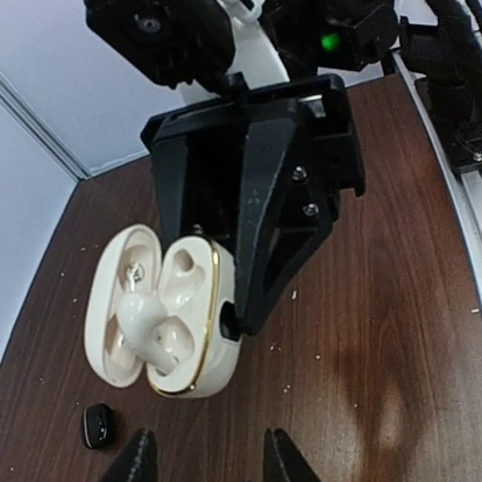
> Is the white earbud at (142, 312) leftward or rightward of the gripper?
Left.
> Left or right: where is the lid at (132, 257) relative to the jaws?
Left.
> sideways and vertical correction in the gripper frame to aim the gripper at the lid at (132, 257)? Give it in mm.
26mm left, 29mm up.
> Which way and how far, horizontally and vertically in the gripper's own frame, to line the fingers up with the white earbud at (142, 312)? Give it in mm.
20mm left, 23mm up.
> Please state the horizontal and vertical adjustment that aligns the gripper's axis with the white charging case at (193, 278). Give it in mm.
5mm left, 23mm up.
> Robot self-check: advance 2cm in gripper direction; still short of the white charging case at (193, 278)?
Yes.
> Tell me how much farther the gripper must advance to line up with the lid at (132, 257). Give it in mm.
52mm.
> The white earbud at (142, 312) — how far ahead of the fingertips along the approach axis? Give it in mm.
30mm.
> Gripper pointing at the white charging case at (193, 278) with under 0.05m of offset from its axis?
Yes.
